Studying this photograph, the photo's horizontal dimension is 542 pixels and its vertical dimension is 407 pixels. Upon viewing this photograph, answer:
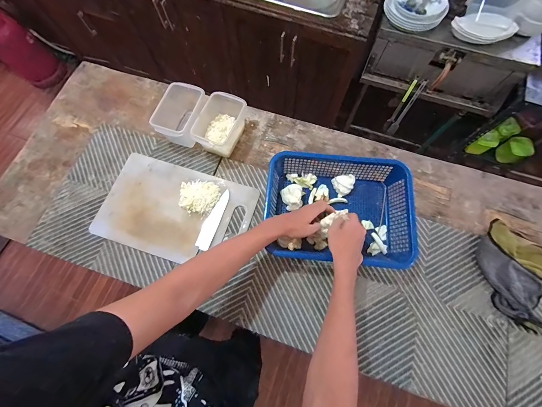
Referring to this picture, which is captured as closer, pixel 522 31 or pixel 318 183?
pixel 318 183

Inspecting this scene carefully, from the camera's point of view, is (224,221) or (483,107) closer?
(224,221)

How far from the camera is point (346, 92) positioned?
4.379ft

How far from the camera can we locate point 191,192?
0.653 meters

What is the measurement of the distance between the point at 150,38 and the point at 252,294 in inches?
64.24

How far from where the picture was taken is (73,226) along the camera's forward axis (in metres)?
0.638

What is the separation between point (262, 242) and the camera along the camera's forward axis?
1.616 feet

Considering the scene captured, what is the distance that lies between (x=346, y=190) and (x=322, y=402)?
1.461ft

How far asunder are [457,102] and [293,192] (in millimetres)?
1062

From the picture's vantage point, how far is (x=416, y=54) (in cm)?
100.8

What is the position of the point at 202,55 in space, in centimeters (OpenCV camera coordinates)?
(-41.3, -89.1, 143.2)

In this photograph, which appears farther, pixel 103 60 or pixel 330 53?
pixel 103 60

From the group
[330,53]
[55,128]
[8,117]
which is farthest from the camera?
[8,117]

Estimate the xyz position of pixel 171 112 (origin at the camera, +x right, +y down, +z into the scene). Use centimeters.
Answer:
(-32.8, -29.9, 78.4)

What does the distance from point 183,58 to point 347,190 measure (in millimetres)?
1446

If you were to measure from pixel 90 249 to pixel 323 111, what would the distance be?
1350 mm

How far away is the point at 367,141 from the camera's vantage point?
2.342 ft

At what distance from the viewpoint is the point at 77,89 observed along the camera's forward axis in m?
0.796

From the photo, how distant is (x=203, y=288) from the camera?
0.406 meters

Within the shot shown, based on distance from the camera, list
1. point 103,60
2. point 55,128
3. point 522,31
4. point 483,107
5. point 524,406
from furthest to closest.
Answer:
point 103,60 → point 483,107 → point 522,31 → point 55,128 → point 524,406

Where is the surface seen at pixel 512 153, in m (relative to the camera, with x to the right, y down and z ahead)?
(1.156, -0.237, 1.139)

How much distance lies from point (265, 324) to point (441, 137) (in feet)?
4.305

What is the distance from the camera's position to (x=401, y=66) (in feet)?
3.477
